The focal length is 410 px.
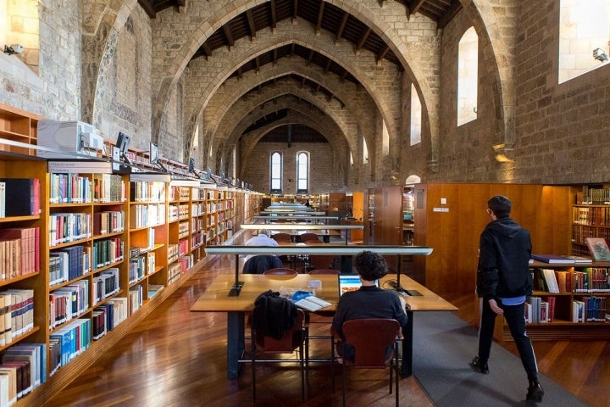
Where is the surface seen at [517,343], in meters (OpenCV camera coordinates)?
(1.65, 1.09, 3.17)

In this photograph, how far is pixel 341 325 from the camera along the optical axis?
2824 millimetres

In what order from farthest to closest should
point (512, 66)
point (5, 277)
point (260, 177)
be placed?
point (260, 177)
point (512, 66)
point (5, 277)

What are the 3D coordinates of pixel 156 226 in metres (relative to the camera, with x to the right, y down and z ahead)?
(-2.24, 0.35, 6.14)

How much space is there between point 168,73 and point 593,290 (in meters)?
9.52

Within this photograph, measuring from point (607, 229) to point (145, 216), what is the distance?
589cm

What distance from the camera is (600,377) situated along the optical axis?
3.57 m

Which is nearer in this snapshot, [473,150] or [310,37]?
[473,150]

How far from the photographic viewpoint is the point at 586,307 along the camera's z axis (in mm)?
4582

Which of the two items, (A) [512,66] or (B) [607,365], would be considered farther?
(A) [512,66]

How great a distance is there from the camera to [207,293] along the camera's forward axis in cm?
366

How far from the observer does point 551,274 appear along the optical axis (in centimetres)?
451

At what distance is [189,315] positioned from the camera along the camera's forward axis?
17.9 ft

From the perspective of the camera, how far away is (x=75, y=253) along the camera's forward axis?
3572mm

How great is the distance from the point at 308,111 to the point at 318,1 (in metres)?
11.7

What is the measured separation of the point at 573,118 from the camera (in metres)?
5.56

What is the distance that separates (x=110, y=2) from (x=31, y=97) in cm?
236

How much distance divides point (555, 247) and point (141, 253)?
5.99 metres

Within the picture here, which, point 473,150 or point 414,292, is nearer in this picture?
point 414,292

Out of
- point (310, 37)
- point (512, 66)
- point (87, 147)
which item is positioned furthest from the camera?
point (310, 37)

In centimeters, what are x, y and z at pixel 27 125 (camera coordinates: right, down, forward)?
(-260, -73, 381)

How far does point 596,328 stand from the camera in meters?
4.59

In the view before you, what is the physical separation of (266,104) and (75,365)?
19730 millimetres
